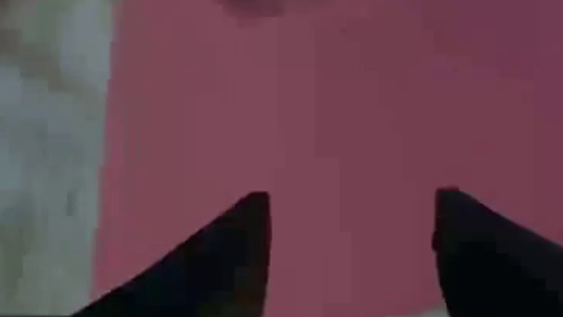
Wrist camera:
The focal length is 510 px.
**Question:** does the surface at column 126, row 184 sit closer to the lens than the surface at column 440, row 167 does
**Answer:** no

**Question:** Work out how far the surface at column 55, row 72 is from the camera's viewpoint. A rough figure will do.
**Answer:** about 0.34 m

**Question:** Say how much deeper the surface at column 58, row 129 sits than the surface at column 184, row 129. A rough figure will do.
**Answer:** about 0.06 m

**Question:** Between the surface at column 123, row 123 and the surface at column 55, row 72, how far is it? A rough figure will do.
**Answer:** about 0.09 m

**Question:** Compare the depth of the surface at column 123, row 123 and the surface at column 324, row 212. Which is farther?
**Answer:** the surface at column 123, row 123

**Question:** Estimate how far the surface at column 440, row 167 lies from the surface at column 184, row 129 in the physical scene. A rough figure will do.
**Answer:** about 0.13 m

